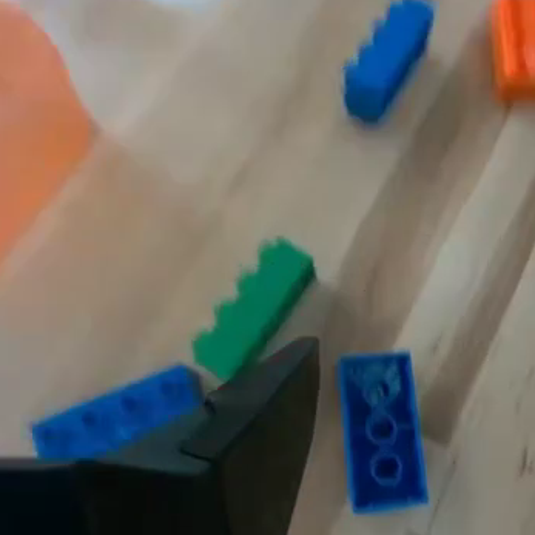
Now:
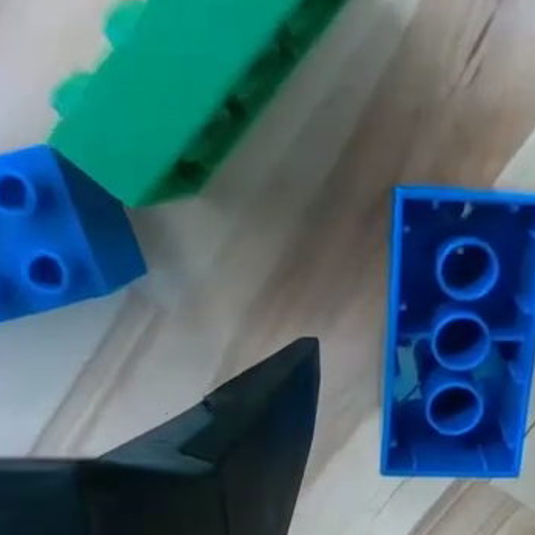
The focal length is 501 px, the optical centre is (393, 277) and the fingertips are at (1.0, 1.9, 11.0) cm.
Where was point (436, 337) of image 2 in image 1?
[370, 430]
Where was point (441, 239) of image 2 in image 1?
[364, 379]
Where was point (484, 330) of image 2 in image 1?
[393, 423]
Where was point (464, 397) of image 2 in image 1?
[391, 465]
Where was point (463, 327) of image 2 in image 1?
[384, 424]
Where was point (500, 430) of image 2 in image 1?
[414, 480]
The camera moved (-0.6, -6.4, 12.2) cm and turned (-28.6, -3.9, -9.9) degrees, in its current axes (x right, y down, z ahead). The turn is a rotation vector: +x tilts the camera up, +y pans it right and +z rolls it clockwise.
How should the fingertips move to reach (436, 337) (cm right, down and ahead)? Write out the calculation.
In image 1: (370, 430)
Lens distortion: small
Without the rotation = (370, 430) rotated by (28.6, 3.9, 9.9) degrees = (401, 172)
Parallax in y = 172 - 337 = -165 px
Pixels from centre = 172 - 277 = -105 px
Depth = (focal length * move down - pixels from centre * move ahead) / parallax = (501 * (-6.4) - (-105) * 12.2) / (-165) = (-3206.4 - (-1281)) / (-165) = -1925.4 / (-165) = 11.7 cm
Right of the camera = (x - centre x) * depth / focal length = (436 - 393) * 11.7 / 501 = 1.0 cm
Down from the camera = (y - centre y) * depth / focal length = (337 - 277) * 11.7 / 501 = 1.4 cm
From the fingertips = (right, down, depth) - fingertips = (1.0, 1.4, 11.7) - (1.0, 1.9, 11.0) = (0.0, -0.5, 0.7) cm
Between the fingers? maybe
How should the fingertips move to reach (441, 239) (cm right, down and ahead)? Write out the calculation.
In image 1: (364, 379)
Lens distortion: small
Without the rotation = (364, 379) rotated by (28.6, 3.9, 9.9) degrees = (403, 120)
Parallax in y = 120 - 239 = -119 px
Pixels from centre = 120 - 277 = -157 px
Depth = (focal length * move down - pixels from centre * move ahead) / parallax = (501 * (-6.4) - (-157) * 12.2) / (-119) = (-3206.4 - (-1915.4)) / (-119) = -1291 / (-119) = 10.8 cm
Right of the camera = (x - centre x) * depth / focal length = (441 - 393) * 10.8 / 501 = 1.0 cm
Down from the camera = (y - centre y) * depth / focal length = (239 - 277) * 10.8 / 501 = -0.8 cm
From the fingertips = (right, down, depth) - fingertips = (1.0, -0.8, 10.8) - (1.0, 1.9, 11.0) = (0.0, -2.7, -0.2) cm
Between the fingers? no
